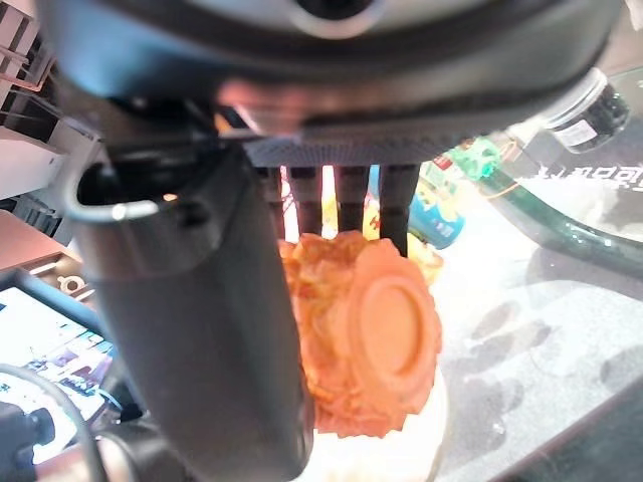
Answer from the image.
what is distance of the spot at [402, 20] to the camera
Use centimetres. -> about 4.2 cm
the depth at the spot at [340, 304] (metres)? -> about 0.093 m
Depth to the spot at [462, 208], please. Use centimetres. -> about 43.2 cm
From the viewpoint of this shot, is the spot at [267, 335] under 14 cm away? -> yep
